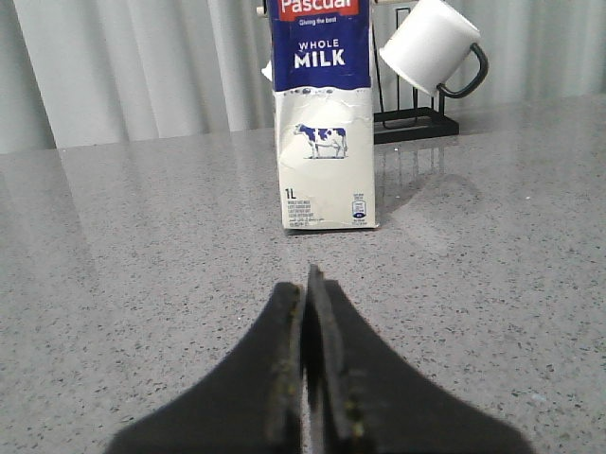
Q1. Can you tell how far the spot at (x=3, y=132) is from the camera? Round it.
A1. 0.77m

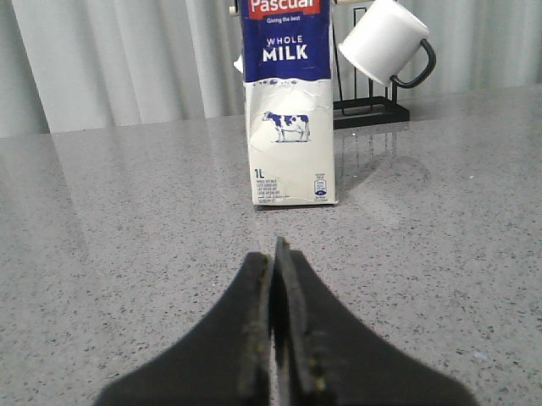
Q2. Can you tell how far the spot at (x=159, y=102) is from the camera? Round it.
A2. 0.77m

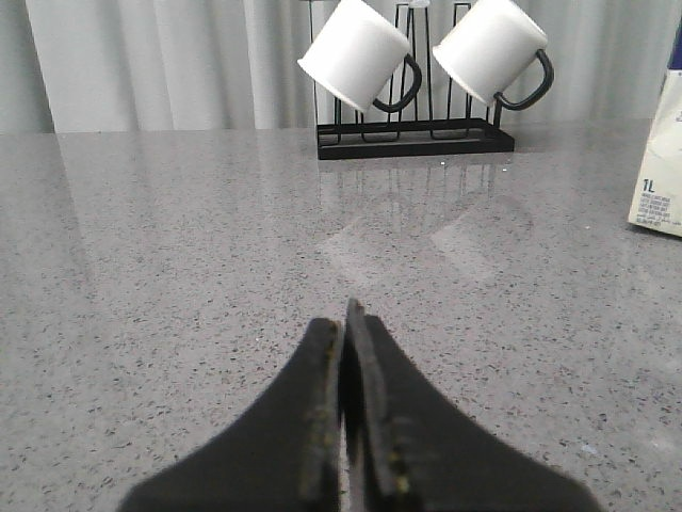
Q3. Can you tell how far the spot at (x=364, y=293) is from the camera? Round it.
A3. 0.31m

